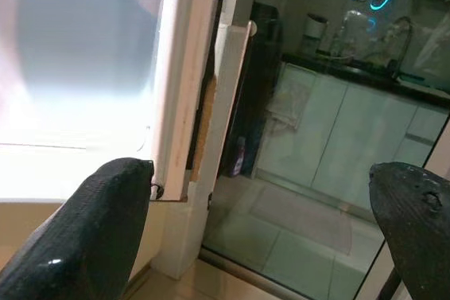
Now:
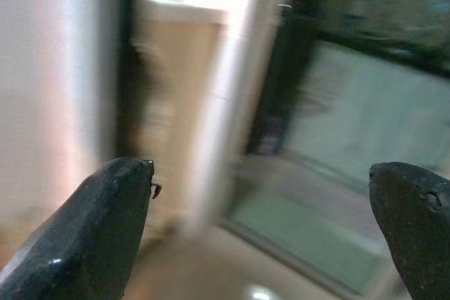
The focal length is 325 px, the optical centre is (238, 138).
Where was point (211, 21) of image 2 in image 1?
hidden
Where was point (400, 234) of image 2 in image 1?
on the gripper
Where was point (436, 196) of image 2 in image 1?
on the gripper
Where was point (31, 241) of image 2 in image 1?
on the gripper
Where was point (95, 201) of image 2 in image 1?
on the gripper
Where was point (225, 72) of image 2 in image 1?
hidden
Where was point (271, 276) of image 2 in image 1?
out of view
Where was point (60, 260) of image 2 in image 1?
on the gripper
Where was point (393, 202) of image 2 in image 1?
on the gripper
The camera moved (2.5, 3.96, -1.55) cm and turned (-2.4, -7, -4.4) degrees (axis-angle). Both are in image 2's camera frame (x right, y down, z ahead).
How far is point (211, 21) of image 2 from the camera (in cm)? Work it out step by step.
Same point in image 1: hidden, so can't triangulate
Depth ≈ 79.8 cm
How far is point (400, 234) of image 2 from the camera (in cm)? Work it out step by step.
Same point in image 1: it moves with the camera, so can't triangulate
Depth ≈ 8.4 cm
